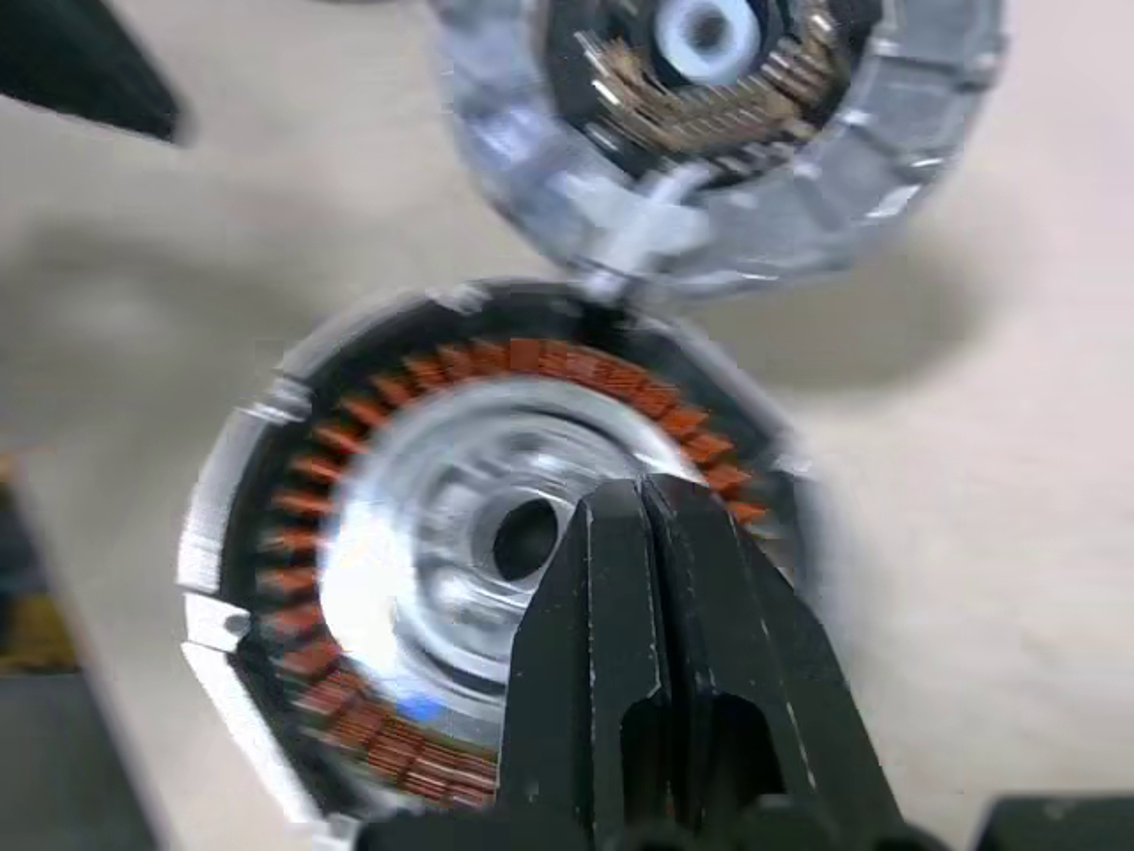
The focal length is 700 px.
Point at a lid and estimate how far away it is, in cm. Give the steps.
Pixel: (801, 119)
Endpoints: (461, 148), (957, 148)
Size in the image = 957 - 461 = 496 px
Actual size ~ 8.2 cm
Distance = focal length * actual size / size in the image = 700 * 8.2 / 496 = 11.6 cm
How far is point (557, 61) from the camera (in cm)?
11.6
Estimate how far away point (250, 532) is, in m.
0.105
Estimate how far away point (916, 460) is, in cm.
14.5
